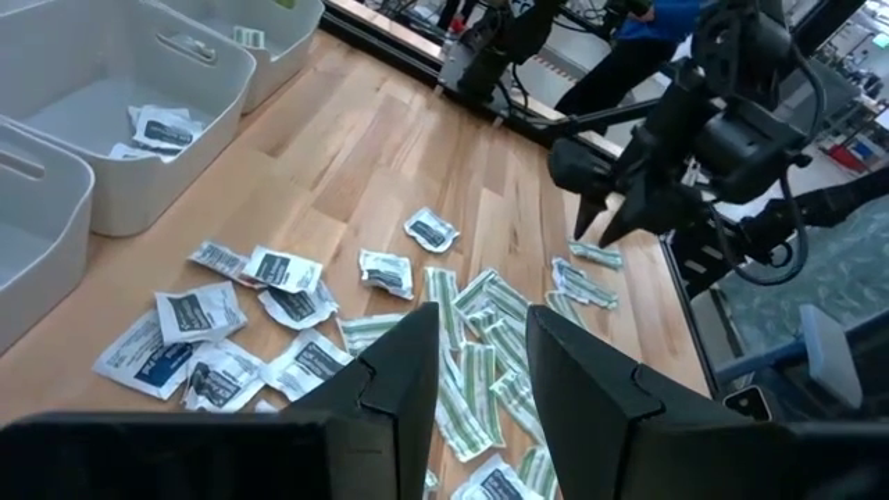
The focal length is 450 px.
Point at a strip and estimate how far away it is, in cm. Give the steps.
Pixel: (479, 354)
Opposite edges: (476, 344), (485, 431)
Apparent size = √((485 - 476)² + (431 - 344)²) = 87 px
Actual size ≈ 7.4 cm
Depth = focal length × actual size / apparent size = 450 × 7.4 / 87 = 38.3 cm
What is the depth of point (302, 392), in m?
0.304
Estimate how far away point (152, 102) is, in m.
0.420
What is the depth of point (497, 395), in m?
0.378
